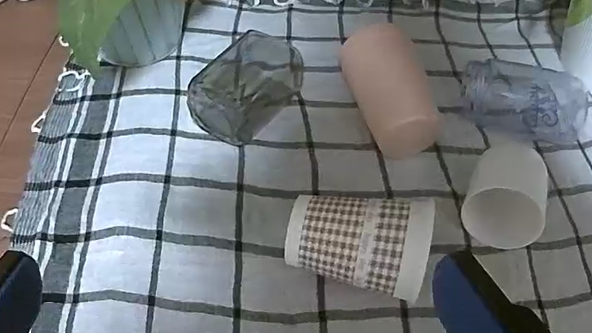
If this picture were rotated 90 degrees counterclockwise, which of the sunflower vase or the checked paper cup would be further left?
the sunflower vase
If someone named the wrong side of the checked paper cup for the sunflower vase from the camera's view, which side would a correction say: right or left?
left
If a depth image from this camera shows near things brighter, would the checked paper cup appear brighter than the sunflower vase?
yes
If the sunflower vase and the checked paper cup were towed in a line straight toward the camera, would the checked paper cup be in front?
yes
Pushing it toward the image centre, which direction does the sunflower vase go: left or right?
right
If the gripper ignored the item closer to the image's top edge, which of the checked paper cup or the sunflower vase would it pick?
the checked paper cup
